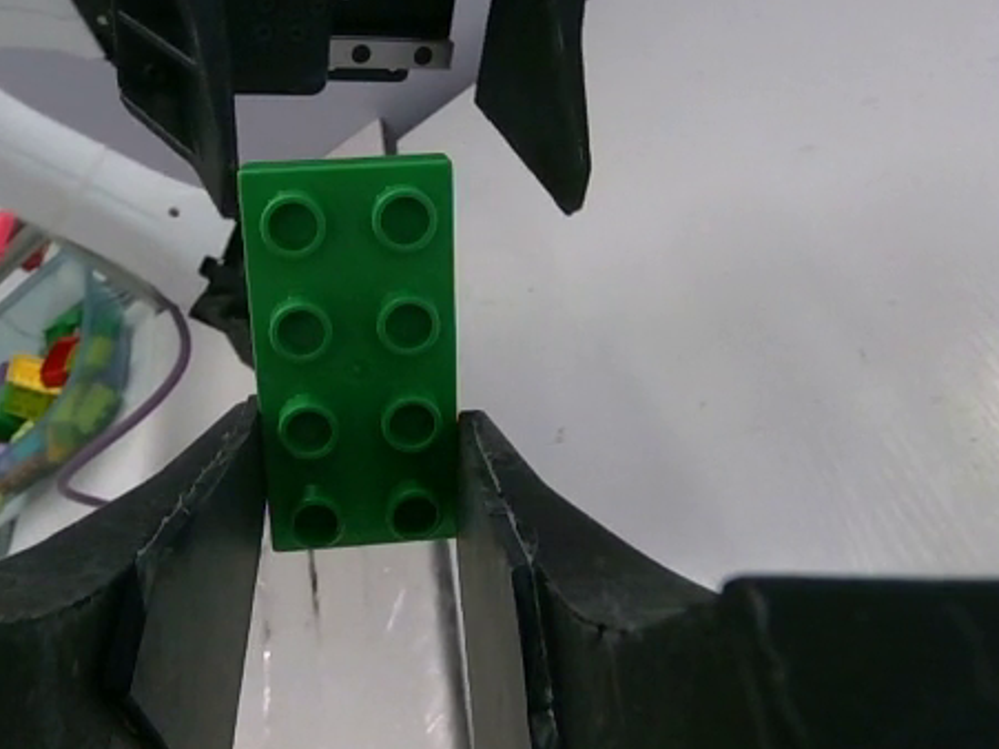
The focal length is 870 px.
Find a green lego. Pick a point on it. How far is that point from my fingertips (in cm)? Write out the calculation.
Where the fingertips would meet: at (362, 423), depth ≈ 14.9 cm
Green lego: at (348, 353), depth ≈ 13.2 cm
Ahead = object depth - fingertip depth = 13.2 - 14.9 = -1.7 cm
Right of the fingertips ≈ -0.2 cm
Down from the fingertips ≈ -1.3 cm
Distance = sqrt(ahead^2 + right^2 + down^2) = sqrt((-1.7)^2 + (-0.2)^2 + (-1.3)^2) = 2.1 cm
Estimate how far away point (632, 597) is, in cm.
7.0
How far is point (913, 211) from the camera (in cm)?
41.7
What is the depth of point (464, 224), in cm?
66.2
